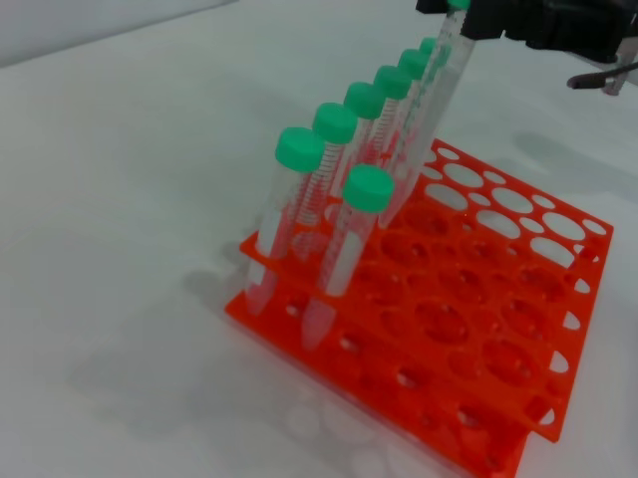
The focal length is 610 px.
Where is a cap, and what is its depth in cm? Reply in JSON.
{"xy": [369, 188], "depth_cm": 25.2}
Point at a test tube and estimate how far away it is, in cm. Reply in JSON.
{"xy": [300, 146], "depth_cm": 26.1}
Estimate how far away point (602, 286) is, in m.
0.449
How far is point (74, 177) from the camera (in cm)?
37.9
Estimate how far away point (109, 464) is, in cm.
25.2
